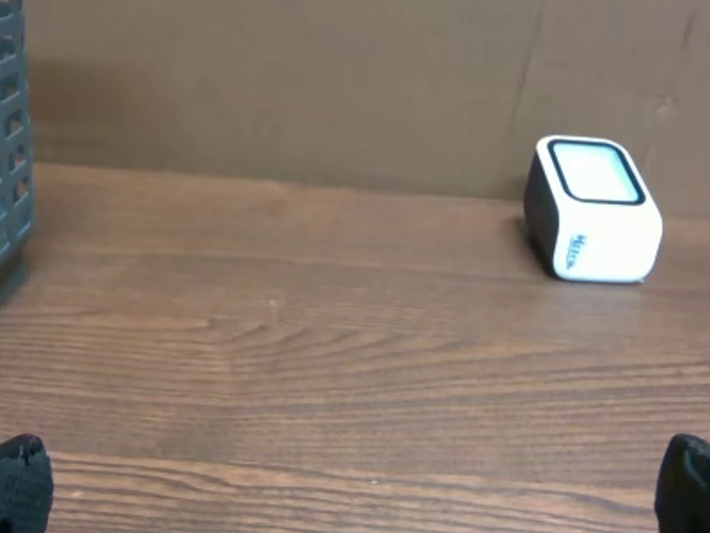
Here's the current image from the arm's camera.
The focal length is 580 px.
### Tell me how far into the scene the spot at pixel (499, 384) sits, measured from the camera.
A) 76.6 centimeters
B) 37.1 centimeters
B

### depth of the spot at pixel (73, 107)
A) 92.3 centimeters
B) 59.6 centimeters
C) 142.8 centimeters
B

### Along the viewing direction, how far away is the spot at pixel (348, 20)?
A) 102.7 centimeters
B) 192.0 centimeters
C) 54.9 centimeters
C

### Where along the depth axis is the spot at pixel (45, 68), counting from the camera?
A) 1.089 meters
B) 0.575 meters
B

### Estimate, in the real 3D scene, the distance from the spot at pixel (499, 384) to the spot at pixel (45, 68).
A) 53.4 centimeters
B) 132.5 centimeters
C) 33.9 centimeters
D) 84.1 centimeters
A

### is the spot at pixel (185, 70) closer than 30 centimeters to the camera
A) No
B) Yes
A

